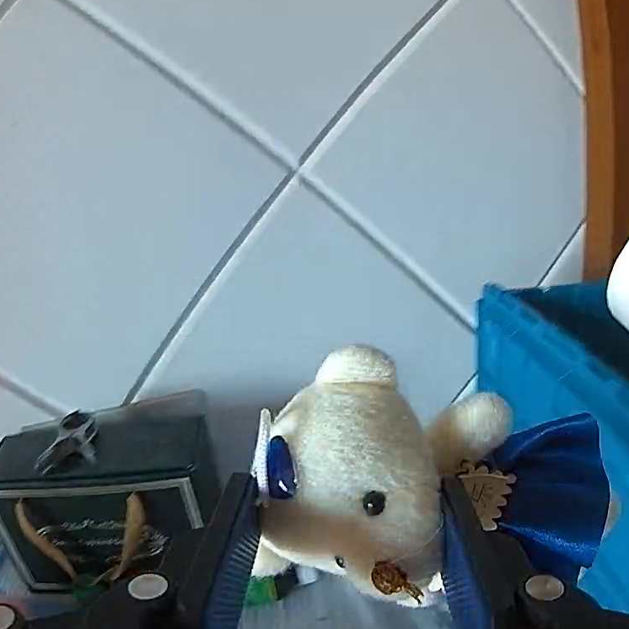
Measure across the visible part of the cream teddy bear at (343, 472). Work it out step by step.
Real span ≈ 4.3 cm
Edges: (259, 440), (439, 509)
Span in the image = √((439 - 259)² + (509 - 440)²) = 193 px
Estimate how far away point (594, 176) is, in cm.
65.6
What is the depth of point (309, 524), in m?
0.105
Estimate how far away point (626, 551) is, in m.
0.285
